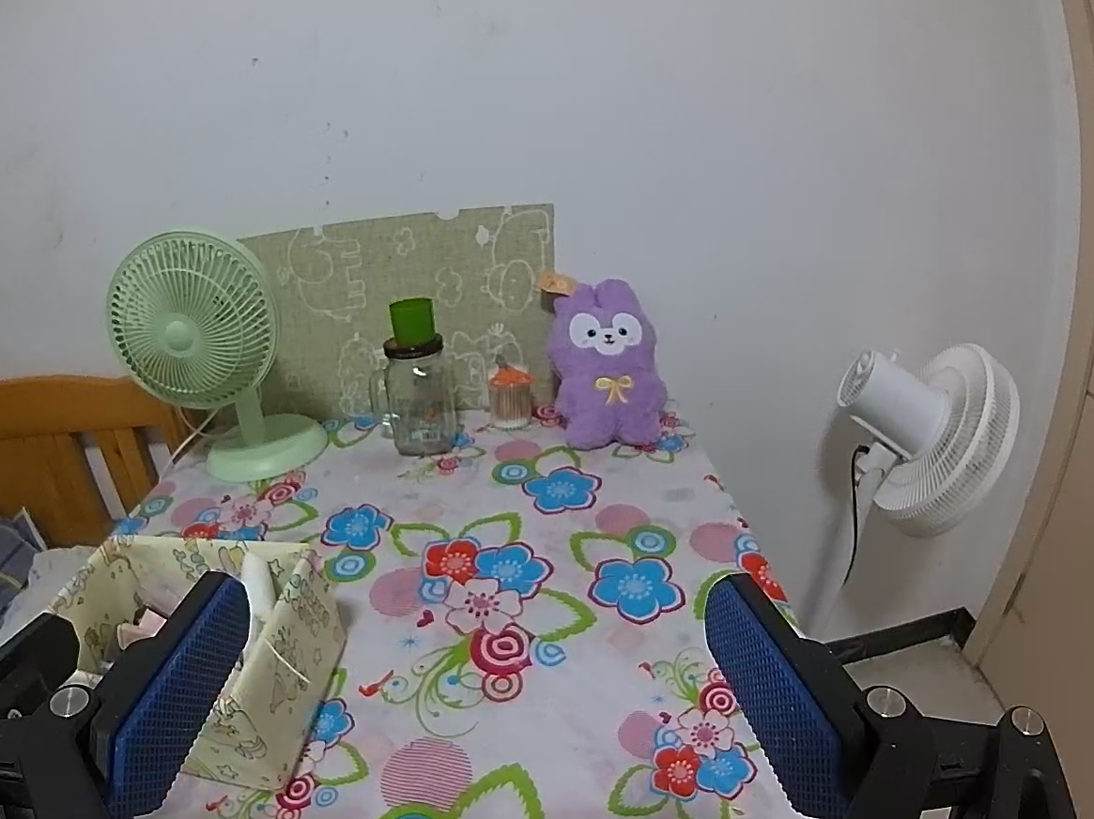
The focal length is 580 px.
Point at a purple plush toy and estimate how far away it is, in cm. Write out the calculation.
Position in the image: (612, 394)
Edges: (557, 372), (653, 358)
Size in the image = √((653 - 557)² + (372 - 358)²) = 97 px
Real size ≈ 12.2 cm
Depth = focal length × real size / size in the image = 580 × 12.2 / 97 = 72.9 cm
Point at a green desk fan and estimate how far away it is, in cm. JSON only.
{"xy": [190, 296], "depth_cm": 56.6}
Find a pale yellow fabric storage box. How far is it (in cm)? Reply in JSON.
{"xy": [253, 736], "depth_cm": 27.2}
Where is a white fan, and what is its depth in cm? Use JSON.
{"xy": [941, 423], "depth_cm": 59.8}
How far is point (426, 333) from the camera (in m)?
0.679
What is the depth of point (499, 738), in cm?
33.8
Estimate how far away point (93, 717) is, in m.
0.064
